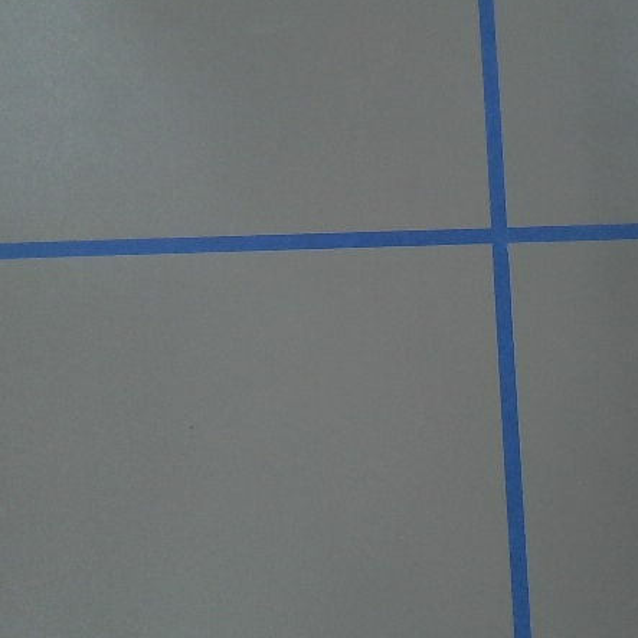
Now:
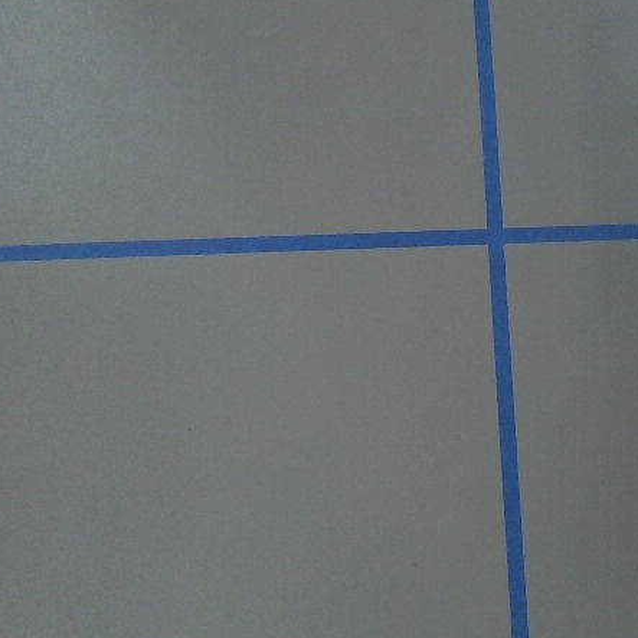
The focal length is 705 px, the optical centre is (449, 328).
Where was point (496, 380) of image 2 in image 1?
[499, 380]
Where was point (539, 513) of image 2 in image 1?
[542, 513]
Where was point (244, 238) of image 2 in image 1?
[247, 236]
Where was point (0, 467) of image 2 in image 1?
[2, 465]
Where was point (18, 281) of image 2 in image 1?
[20, 278]
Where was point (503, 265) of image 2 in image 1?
[507, 265]
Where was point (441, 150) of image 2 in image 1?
[445, 149]
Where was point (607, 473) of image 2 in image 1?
[610, 473]
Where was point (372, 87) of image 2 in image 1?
[376, 85]
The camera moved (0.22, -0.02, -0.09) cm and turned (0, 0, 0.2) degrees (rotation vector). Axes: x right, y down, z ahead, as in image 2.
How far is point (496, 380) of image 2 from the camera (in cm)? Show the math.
In image 1: (499, 380)
Lens distortion: small
Corrected for the turn = (499, 380) rotated by (0, 0, -0.2) degrees = (499, 380)
Parallax in x = 499 − 496 = 3 px, too small to triangulate
Depth by eye ≈ 41.5 cm
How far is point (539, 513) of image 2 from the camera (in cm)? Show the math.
In image 1: (542, 513)
Lens distortion: small
Corrected for the turn = (542, 513) rotated by (0, 0, -0.2) degrees = (543, 513)
Parallax in x = 543 − 539 = 4 px, too small to triangulate
Depth by eye ≈ 40.5 cm
